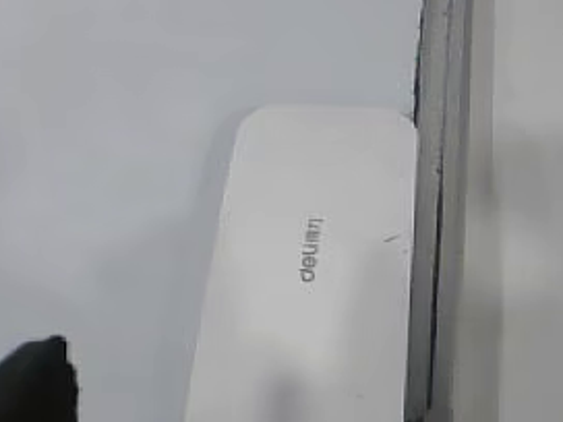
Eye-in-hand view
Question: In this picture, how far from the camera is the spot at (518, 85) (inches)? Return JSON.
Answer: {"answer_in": 15.8}

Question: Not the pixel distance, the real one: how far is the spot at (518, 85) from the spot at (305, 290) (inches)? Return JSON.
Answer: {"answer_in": 5.8}

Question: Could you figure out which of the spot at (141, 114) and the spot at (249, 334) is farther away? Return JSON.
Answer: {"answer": "spot at (141, 114)"}

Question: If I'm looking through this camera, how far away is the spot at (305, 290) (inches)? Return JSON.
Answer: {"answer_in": 12.2}

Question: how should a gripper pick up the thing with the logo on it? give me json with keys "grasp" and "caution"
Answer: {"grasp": "close on its long sides, coming in from the open left side", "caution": "there's little room on the right, so don't bump the grey strip"}

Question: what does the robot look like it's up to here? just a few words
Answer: maybe reaching for the deli item

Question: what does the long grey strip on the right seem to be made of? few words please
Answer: metal, by the look of it

